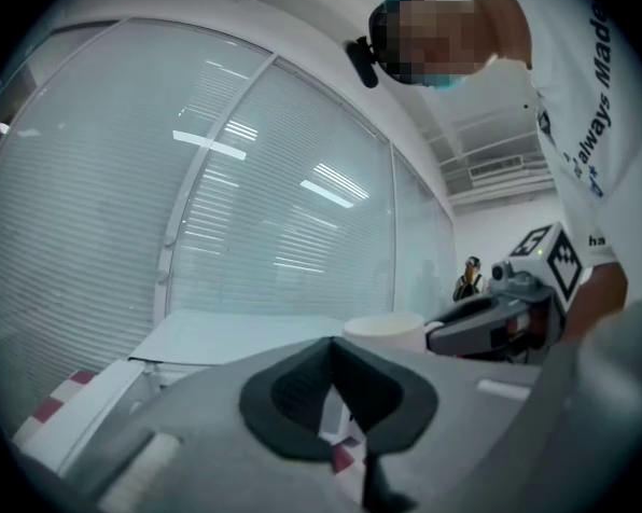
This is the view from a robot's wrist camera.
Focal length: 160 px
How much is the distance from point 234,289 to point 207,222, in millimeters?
They're about 209 mm apart.
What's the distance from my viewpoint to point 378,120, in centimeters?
About 123.6 cm from the camera.
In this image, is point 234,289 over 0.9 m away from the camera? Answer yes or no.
no
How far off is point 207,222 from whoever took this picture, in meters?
The camera is 0.403 m from point 207,222.
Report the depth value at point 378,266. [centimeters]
Looks like 92.7 cm.
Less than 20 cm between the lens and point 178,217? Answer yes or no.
no
